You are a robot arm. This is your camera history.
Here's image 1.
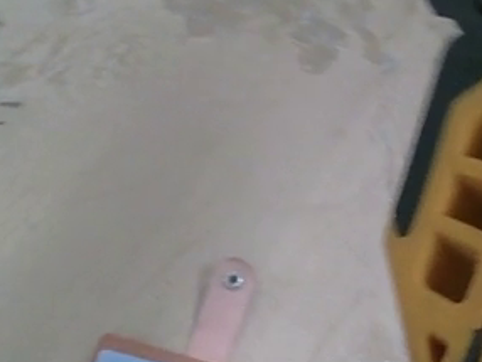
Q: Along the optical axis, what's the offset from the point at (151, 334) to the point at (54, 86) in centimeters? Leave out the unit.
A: 9.4
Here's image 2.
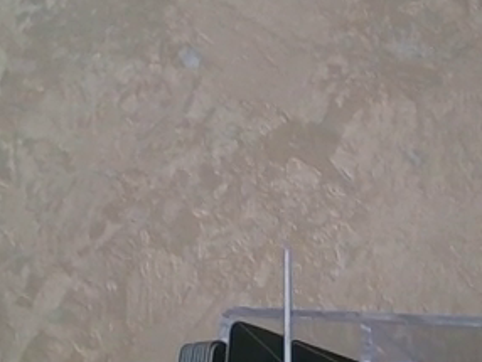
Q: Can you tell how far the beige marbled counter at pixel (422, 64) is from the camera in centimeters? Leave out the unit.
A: 27.1
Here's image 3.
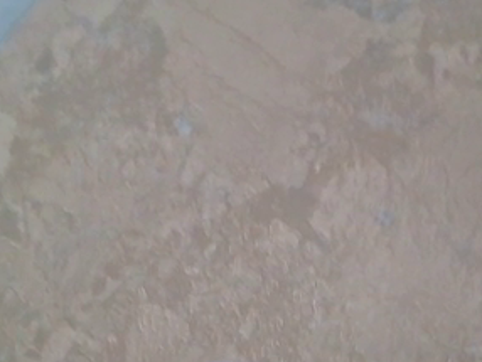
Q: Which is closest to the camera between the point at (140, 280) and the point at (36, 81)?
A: point at (140, 280)
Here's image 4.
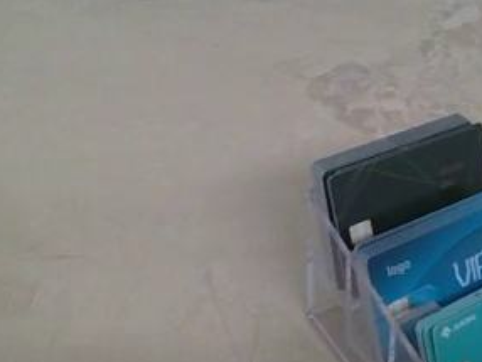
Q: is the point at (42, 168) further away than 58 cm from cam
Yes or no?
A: no
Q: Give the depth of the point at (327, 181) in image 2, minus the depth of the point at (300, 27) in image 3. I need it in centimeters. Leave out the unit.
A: -10.9
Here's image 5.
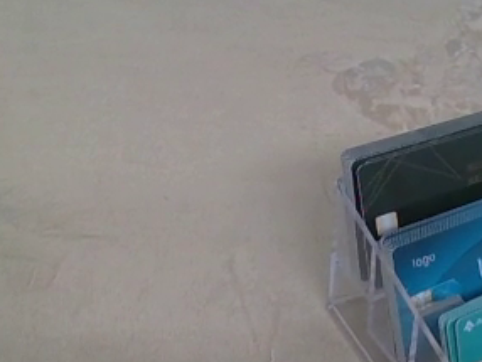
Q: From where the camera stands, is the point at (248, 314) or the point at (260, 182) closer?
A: point at (248, 314)
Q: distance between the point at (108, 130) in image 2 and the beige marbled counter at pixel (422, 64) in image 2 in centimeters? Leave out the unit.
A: 13.7
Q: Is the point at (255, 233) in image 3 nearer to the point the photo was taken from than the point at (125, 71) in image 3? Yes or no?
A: yes
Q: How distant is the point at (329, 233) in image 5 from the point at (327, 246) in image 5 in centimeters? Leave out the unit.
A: 1.0
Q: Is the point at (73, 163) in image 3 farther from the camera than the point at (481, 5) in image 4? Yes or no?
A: no
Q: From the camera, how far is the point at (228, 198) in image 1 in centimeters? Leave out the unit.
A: 38.8
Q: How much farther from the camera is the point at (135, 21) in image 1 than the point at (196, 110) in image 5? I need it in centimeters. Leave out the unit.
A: 6.6
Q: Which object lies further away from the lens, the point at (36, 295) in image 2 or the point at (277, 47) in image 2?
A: point at (277, 47) in image 2
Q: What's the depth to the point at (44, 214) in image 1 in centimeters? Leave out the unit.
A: 36.1
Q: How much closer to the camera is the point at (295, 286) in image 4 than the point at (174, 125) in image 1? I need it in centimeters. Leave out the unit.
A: 9.4
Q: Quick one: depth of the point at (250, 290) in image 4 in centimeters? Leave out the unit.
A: 31.9
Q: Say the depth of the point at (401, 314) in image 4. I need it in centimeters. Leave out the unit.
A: 26.2
